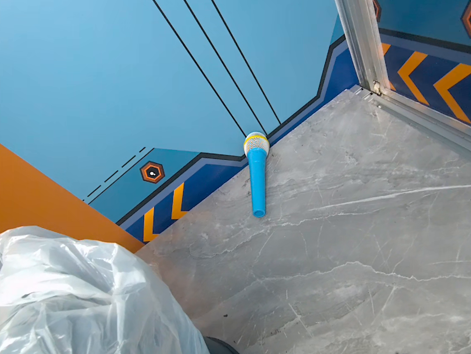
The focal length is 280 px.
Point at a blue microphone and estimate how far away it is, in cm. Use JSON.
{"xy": [257, 177], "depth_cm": 50.2}
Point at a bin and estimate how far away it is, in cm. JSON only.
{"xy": [61, 315], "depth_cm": 13.5}
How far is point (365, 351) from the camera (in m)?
0.289
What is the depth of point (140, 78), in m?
0.455
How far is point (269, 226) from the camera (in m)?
0.456
